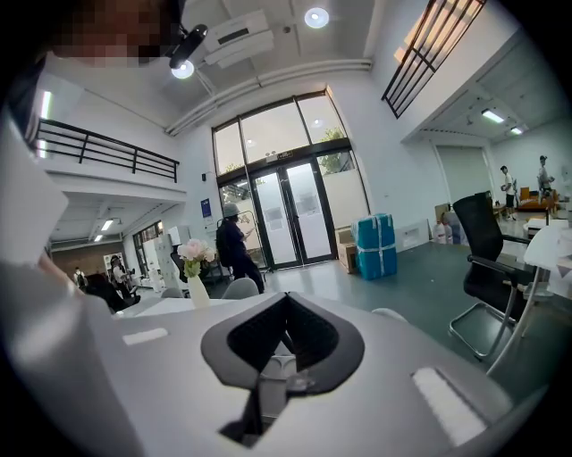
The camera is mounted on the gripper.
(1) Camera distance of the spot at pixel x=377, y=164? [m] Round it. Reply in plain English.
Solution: The spot at pixel x=377, y=164 appears at a camera distance of 2.40 metres.
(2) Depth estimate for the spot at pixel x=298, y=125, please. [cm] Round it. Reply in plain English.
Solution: The range from the camera to the spot at pixel x=298, y=125 is 290 centimetres.
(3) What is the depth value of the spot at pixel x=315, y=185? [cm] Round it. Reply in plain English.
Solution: Looking through the camera, the spot at pixel x=315, y=185 is about 296 centimetres away.
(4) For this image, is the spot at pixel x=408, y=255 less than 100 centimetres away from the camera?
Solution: no
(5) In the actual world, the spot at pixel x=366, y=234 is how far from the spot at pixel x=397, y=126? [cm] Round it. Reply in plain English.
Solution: The spot at pixel x=397, y=126 lies at a distance from the spot at pixel x=366, y=234 of about 283 centimetres.
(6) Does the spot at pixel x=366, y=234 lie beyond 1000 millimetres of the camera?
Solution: yes
